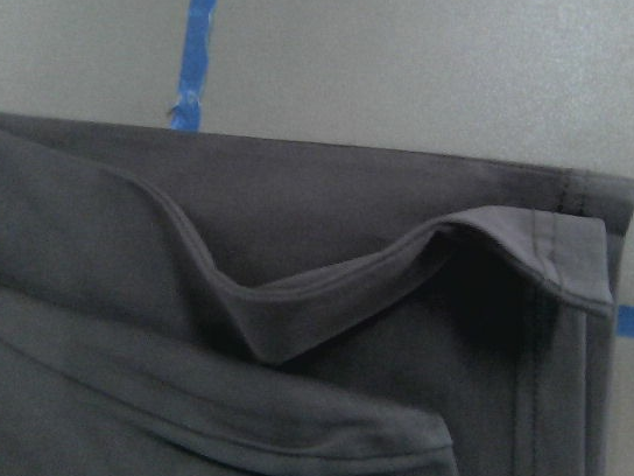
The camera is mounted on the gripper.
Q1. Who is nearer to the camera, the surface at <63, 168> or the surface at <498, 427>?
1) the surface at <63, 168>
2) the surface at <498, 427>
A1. 2) the surface at <498, 427>

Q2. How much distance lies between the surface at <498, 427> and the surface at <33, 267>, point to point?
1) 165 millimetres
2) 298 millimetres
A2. 1) 165 millimetres

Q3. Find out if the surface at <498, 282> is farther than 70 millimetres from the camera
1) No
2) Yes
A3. 2) Yes

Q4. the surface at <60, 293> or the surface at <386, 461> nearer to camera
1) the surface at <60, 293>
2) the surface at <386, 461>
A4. 2) the surface at <386, 461>

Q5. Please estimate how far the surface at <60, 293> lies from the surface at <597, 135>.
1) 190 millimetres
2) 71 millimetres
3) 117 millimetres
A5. 1) 190 millimetres

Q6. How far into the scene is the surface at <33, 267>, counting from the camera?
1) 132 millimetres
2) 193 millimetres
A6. 2) 193 millimetres

